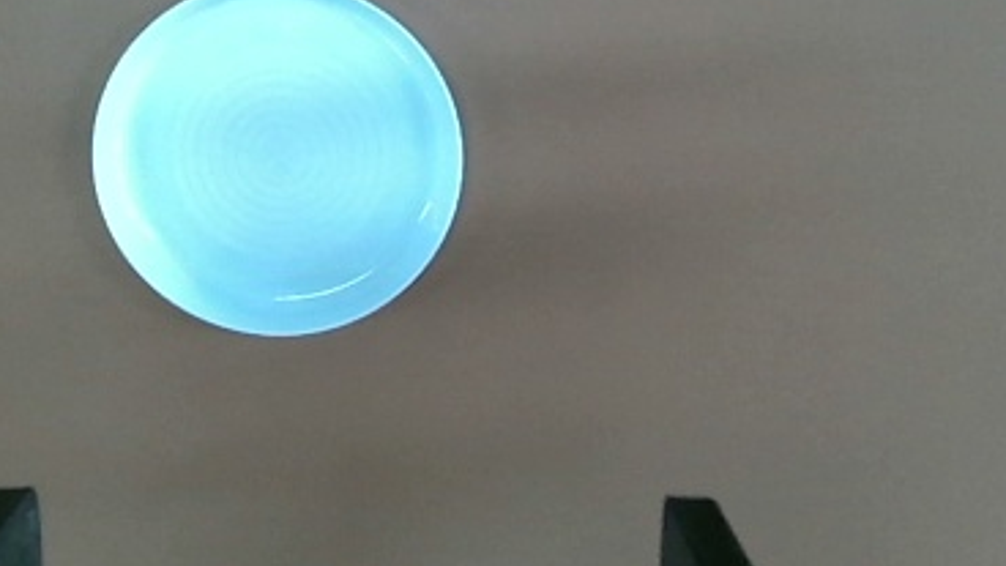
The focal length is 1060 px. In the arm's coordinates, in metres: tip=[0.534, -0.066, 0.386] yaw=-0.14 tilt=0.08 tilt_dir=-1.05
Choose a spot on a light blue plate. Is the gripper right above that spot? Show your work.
Light blue plate: at (274, 118)
Where the gripper would land: (363, 115)
Offset right in the picture ≈ -0.045 m
Offset up in the picture ≈ 0.000 m
Picture right, in the arm's axes = (cos(yaw), sin(yaw)) = (cos(-0.14), sin(-0.14)) = (0.990, -0.140)
Picture up, in the arm's axes = (-sin(yaw), cos(yaw)) = (0.140, 0.990)
Move = offset right × picture right + offset up × picture up = -0.045 × (0.990, -0.140) + 0.000 × (0.140, 0.990) = (-0.045, 0.006) m
Goal = tip + move = (0.534, -0.066) + (-0.045, 0.006) = (0.489, -0.060) m
Distance to move = √((-0.045)² + 0.006²) = 0.045 m
Lined up (within 0.02 m)? 0.045 ≥ 0.02, so no
